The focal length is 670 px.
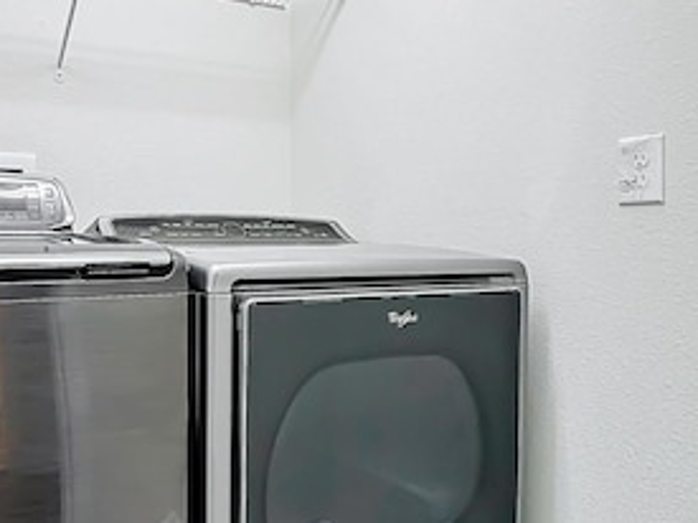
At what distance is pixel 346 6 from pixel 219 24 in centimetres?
42

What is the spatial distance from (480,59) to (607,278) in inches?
23.2

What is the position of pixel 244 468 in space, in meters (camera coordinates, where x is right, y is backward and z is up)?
(-0.19, -1.20, -0.36)

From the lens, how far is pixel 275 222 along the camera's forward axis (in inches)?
72.2

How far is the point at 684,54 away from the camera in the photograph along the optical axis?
55.4 inches

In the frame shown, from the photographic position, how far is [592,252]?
1.56 meters

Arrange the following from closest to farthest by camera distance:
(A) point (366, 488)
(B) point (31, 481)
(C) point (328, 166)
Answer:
(B) point (31, 481)
(A) point (366, 488)
(C) point (328, 166)

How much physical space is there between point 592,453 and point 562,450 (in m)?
0.07

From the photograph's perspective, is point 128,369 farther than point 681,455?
No

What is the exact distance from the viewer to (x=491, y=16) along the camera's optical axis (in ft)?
5.61

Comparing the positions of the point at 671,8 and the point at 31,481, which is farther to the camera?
the point at 671,8

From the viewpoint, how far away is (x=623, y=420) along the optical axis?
153cm

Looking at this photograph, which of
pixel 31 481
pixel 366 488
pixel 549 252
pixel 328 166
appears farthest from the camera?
pixel 328 166

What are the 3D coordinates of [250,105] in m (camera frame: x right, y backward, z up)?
(-0.35, -2.24, 0.53)

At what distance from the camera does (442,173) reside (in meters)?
1.84

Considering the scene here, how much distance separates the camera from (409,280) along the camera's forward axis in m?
1.44

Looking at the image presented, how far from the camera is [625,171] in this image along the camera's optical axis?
4.89 ft

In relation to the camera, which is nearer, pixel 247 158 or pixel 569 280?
pixel 569 280

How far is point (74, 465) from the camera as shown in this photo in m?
1.04

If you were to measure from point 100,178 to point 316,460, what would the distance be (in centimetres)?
109

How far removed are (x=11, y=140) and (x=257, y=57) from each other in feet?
2.93

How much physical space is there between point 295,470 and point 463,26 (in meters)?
1.15

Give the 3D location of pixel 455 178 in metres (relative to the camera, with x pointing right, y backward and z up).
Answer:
(0.24, -1.82, 0.21)
